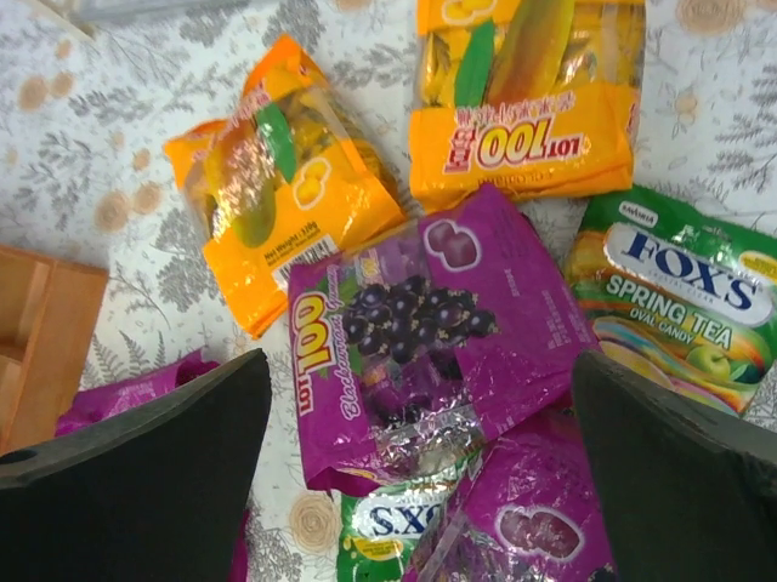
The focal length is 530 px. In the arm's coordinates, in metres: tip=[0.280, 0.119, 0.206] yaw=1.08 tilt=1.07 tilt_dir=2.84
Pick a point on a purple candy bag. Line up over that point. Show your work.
Purple candy bag: pixel (441, 332)
Going straight down, the gripper lands at: (491, 369)
Error right in the image ~ -0.025 m
Error up in the image ~ 0.017 m
Image right, in the arm's axes = (cos(yaw), sin(yaw)) = (cos(1.08), sin(1.08)) = (0.471, 0.882)
Image up, in the arm's axes = (-sin(yaw), cos(yaw)) = (-0.882, 0.471)
Move = error right * image right + error up * image up = -0.025 * (0.471, 0.882) + 0.017 * (-0.882, 0.471) = (-0.027, -0.014) m
Goal = tip + move = (0.280, 0.119) + (-0.027, -0.014) = (0.253, 0.105) m
Length of the move = sqrt((-0.027)**2 + (-0.014)**2) = 0.030 m
Lined up to begin with (within 0.02 m)? 0.030 >= 0.02, so no
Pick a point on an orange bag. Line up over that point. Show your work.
Orange bag: pixel (287, 184)
Going straight down, the gripper lands at: (491, 369)
Error right in the image ~ -0.138 m
Error up in the image ~ 0.120 m
Image right, in the arm's axes = (cos(yaw), sin(yaw)) = (cos(1.08), sin(1.08)) = (0.471, 0.882)
Image up, in the arm's axes = (-sin(yaw), cos(yaw)) = (-0.882, 0.471)
Move = error right * image right + error up * image up = -0.138 * (0.471, 0.882) + 0.120 * (-0.882, 0.471) = (-0.171, -0.065) m
Goal = tip + move = (0.280, 0.119) + (-0.171, -0.065) = (0.109, 0.054) m
Length of the move = sqrt((-0.171)**2 + (-0.065)**2) = 0.183 m
Lined up to begin with (within 0.02 m)? 0.183 >= 0.02, so no
